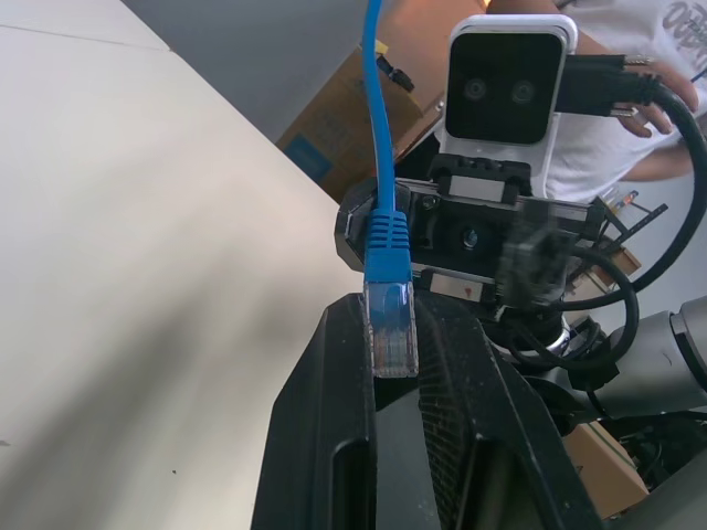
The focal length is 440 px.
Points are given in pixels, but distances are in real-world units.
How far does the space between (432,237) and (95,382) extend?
163 mm

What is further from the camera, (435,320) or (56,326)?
(56,326)

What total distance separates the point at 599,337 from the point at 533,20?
21.7 cm

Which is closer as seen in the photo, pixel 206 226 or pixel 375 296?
pixel 375 296

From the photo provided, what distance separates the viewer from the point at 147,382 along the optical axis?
0.701 feet

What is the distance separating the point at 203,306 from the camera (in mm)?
280

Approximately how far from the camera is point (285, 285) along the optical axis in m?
0.370

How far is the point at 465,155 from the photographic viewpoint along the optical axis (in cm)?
18.6

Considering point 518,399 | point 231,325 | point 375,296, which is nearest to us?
point 518,399

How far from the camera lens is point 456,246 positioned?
7.18 inches

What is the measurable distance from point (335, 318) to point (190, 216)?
288 mm

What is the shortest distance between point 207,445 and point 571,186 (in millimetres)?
910

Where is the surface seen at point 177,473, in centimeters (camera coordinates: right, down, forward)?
(-8.0, 9.3, 19.5)

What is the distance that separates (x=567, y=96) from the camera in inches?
6.51

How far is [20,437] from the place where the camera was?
0.159m

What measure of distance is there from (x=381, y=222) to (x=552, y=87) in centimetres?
10.0

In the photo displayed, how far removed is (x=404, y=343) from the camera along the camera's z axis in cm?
8.8

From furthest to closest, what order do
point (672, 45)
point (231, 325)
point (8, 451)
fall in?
1. point (672, 45)
2. point (231, 325)
3. point (8, 451)

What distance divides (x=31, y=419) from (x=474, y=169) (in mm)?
201

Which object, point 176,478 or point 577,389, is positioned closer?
point 176,478

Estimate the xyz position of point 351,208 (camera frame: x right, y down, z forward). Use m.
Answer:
(-0.001, -0.018, 0.135)

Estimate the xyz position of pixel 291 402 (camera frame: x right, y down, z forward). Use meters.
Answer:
(-0.009, 0.020, 0.065)

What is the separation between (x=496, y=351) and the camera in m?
0.073
